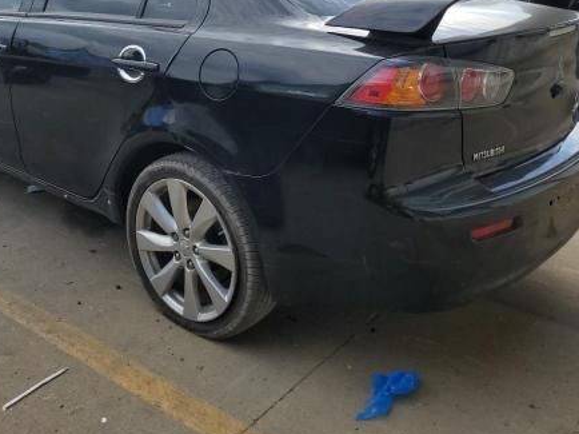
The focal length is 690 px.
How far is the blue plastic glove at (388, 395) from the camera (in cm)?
238.3
